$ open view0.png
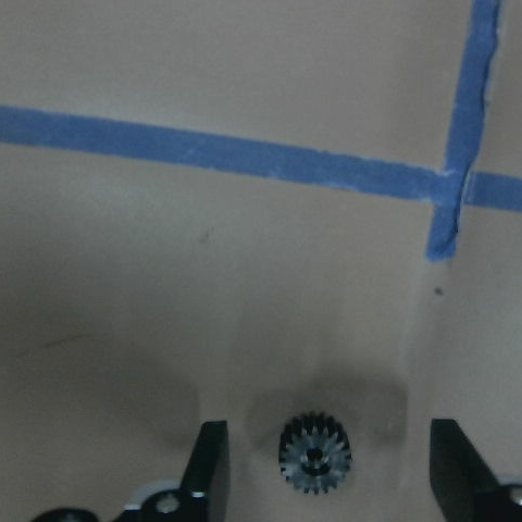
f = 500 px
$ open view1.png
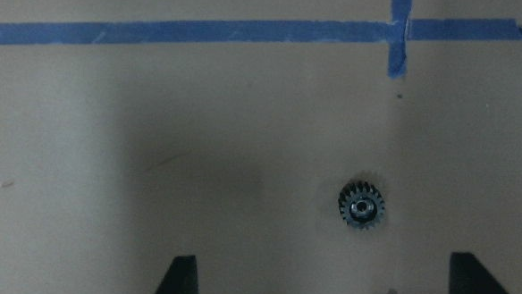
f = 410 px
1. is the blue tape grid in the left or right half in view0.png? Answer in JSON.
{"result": "right"}
